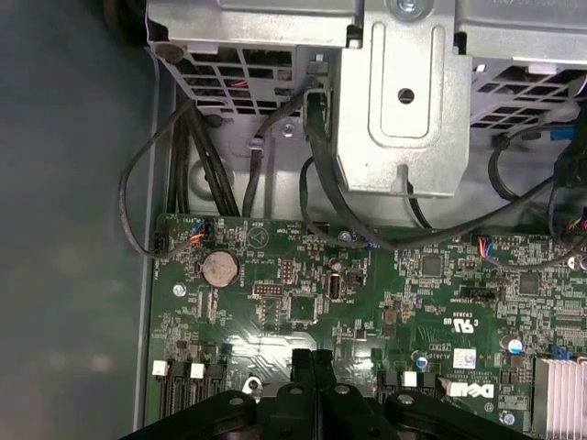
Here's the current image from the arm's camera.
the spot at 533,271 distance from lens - 21 cm.
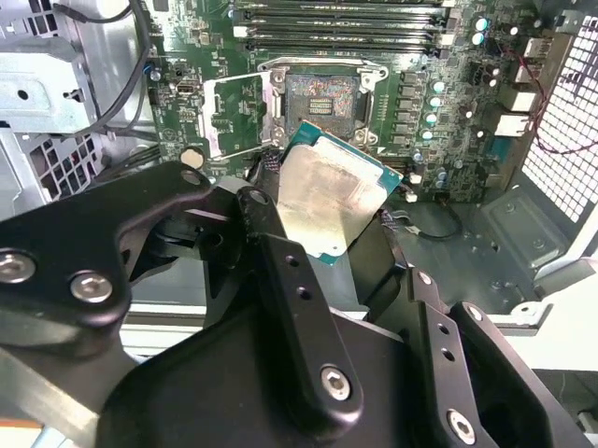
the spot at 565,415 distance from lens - 8 cm.
